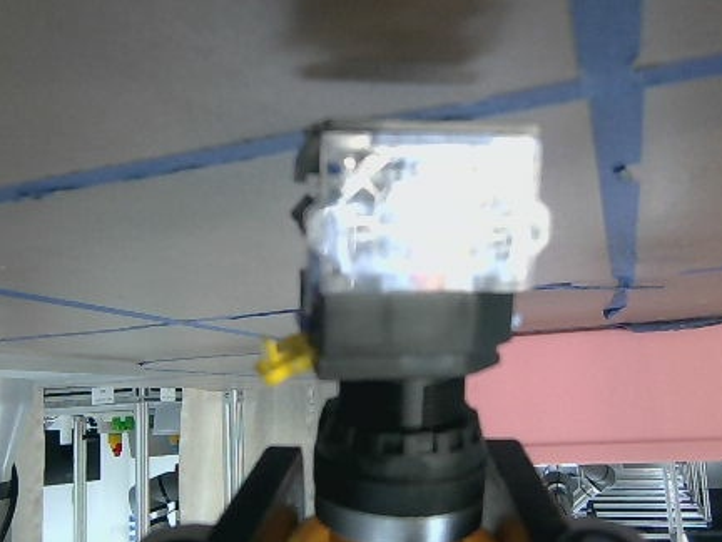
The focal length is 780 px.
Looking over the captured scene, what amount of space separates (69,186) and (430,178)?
0.353 feet

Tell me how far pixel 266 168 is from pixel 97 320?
0.270 m

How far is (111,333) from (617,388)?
37.2 centimetres

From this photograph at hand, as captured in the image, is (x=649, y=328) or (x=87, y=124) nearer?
(x=87, y=124)

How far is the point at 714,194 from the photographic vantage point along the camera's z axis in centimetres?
22.6

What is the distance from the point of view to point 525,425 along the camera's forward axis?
611 millimetres

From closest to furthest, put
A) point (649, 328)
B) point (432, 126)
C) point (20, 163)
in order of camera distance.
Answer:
point (432, 126) < point (20, 163) < point (649, 328)

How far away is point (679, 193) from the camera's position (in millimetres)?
222

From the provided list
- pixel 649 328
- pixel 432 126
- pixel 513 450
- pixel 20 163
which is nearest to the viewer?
pixel 432 126

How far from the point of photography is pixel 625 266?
1.108 feet

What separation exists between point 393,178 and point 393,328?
2.2 cm

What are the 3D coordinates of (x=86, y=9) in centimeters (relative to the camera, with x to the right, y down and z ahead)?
(-3.8, -3.6, 10.7)

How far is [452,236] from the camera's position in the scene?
113 millimetres

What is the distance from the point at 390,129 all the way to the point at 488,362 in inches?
1.54

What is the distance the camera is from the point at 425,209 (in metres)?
0.112

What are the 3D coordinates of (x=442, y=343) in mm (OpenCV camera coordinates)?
(12, 11, 116)

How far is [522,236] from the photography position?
0.116 metres

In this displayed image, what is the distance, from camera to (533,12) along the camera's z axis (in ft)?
0.379

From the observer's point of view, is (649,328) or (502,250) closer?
(502,250)

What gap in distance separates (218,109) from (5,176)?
6.3 centimetres

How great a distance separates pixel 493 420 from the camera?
619 millimetres

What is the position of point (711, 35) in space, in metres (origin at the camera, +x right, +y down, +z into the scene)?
(0.055, -0.037, 0.125)
